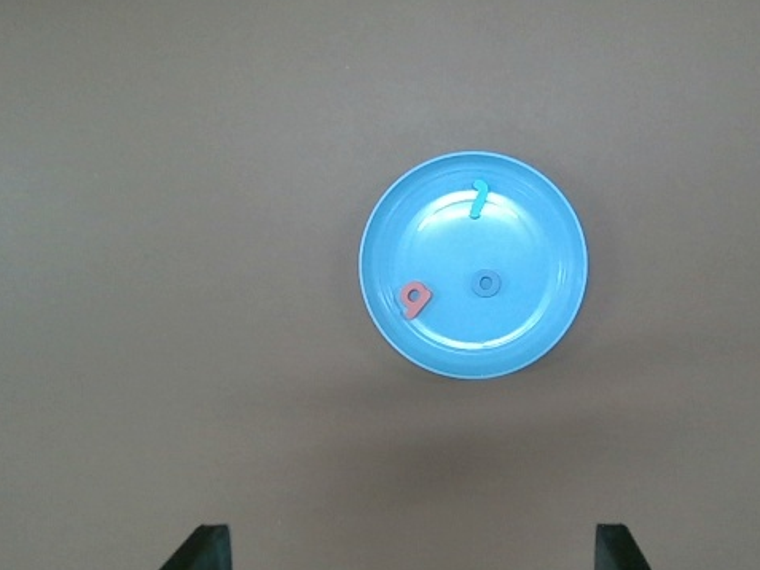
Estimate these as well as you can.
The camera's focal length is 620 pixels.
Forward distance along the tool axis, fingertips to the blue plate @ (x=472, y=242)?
15.6 inches in the pointing direction.
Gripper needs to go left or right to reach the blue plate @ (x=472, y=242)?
From what I can see, right.
